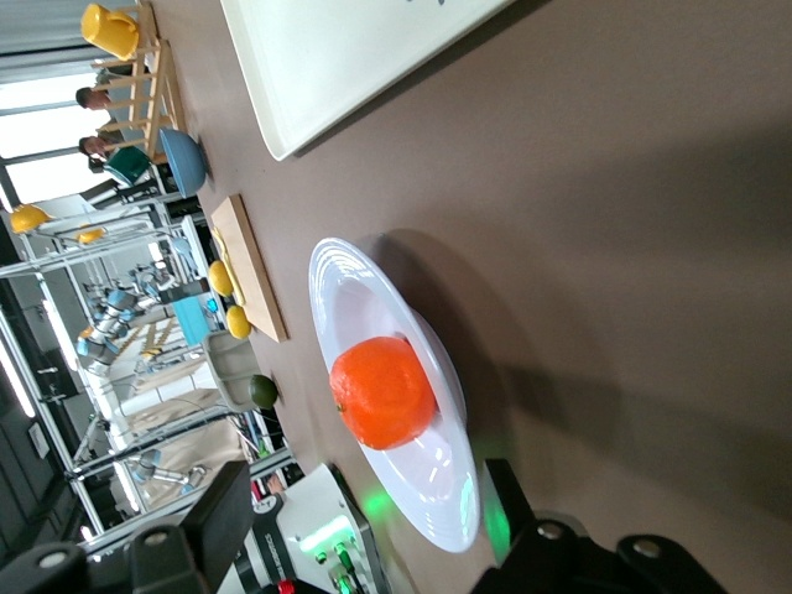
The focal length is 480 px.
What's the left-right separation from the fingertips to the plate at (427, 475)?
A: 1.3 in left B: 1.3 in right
B
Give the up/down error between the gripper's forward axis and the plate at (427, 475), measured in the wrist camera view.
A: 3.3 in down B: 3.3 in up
A
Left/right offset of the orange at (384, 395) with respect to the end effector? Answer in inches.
0.1 in right.
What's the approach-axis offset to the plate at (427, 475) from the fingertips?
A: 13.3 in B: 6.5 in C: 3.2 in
B
